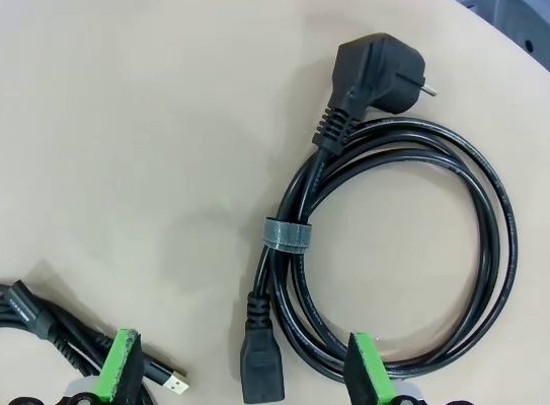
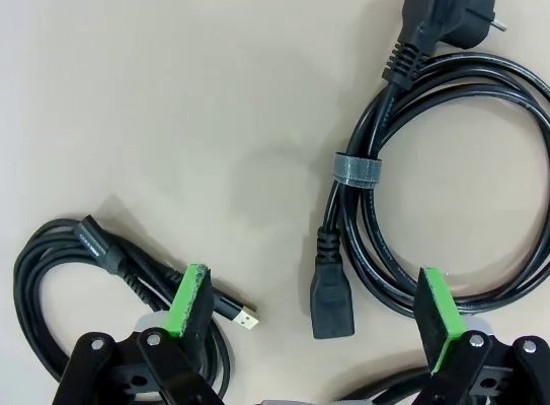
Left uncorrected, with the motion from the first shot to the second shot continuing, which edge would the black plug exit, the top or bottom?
top
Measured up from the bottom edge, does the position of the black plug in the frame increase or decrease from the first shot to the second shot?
increase
